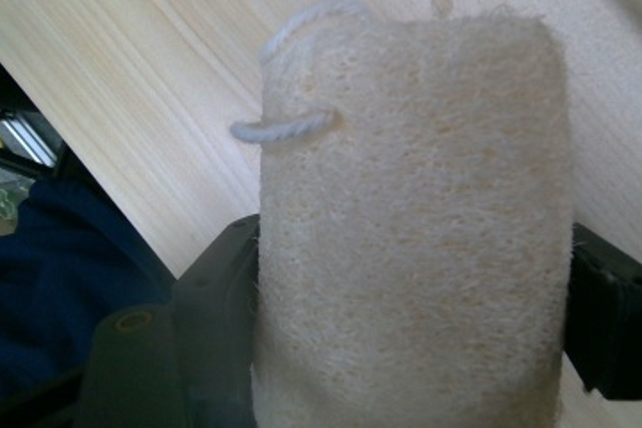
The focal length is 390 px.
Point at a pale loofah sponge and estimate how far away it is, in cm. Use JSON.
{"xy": [416, 205], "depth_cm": 6.2}
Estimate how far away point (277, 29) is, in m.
0.13
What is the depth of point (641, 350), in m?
0.07
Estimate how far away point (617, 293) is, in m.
0.07
